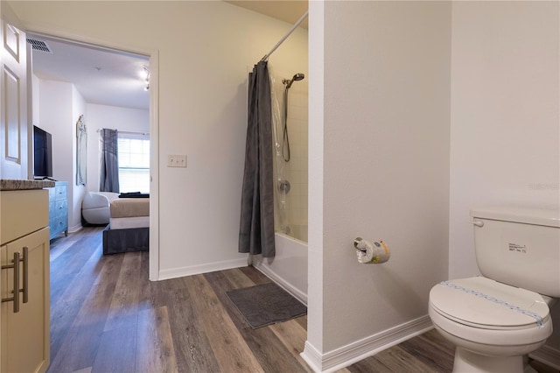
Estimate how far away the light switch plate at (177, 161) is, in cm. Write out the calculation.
Opposite edges: (167, 160), (187, 161)
Physical span ≈ 17.9 cm
Span in pixels = √((187 − 167)² + (161 − 160)²) = 20 px
Focal length ≈ 250 px
Distance = focal length × physical span ÷ span in pixels = 250 × 17.9 ÷ 20 = 223.8 cm
